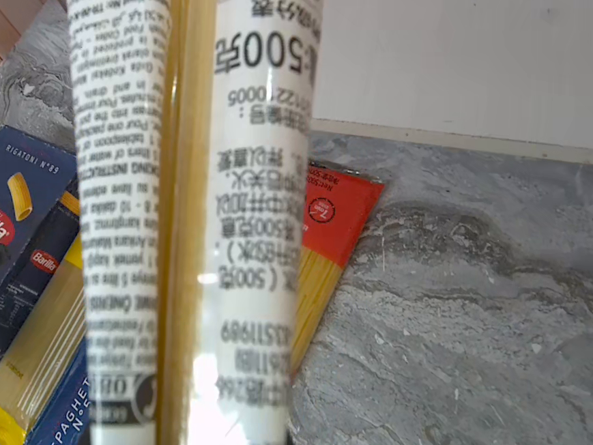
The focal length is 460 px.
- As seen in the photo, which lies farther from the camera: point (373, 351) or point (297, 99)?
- Point (373, 351)
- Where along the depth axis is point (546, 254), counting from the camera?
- Approximately 388 mm
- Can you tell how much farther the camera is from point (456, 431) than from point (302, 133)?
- Approximately 283 mm
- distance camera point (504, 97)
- Approximately 368 mm
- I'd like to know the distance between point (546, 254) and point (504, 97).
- Approximately 109 mm
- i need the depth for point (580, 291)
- Approximately 376 mm
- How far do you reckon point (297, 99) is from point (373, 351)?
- Approximately 329 mm
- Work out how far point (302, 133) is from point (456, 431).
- Approximately 328 mm
